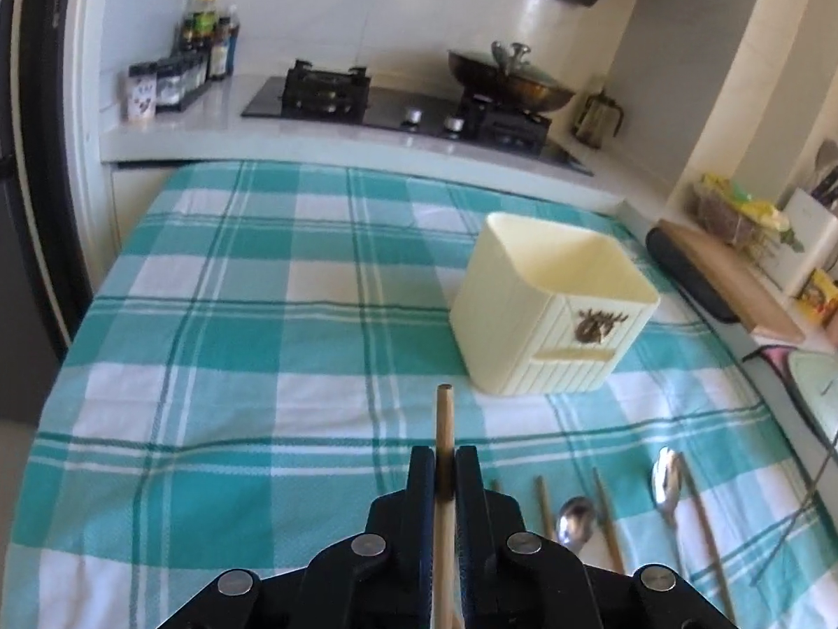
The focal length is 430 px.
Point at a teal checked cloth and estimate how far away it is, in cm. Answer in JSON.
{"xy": [262, 351], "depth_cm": 36.0}
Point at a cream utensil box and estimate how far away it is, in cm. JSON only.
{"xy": [550, 304], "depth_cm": 32.5}
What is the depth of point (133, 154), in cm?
53.7
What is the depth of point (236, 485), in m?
0.268
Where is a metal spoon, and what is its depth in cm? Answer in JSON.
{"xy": [577, 516], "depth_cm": 30.4}
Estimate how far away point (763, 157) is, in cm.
81.2
